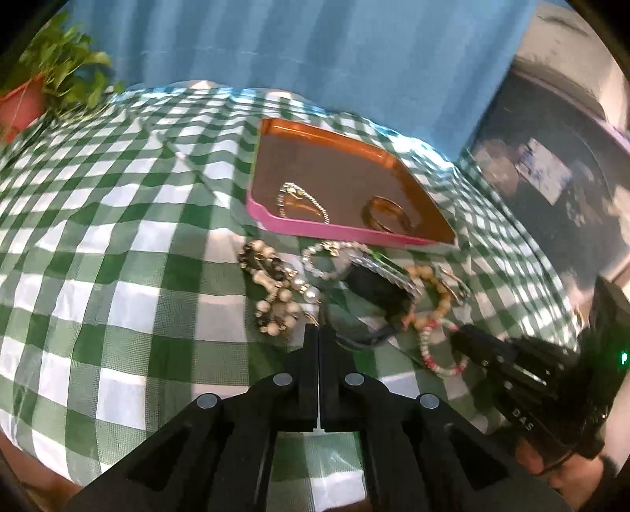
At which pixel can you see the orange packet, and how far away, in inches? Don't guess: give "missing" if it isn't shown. missing
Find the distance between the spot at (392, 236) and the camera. 8.8 in
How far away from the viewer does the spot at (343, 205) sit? 10.3 in
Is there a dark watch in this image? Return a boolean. true
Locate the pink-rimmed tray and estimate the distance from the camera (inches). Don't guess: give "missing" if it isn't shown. (299, 230), 7.9 in
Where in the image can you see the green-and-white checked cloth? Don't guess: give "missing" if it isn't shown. (118, 244)
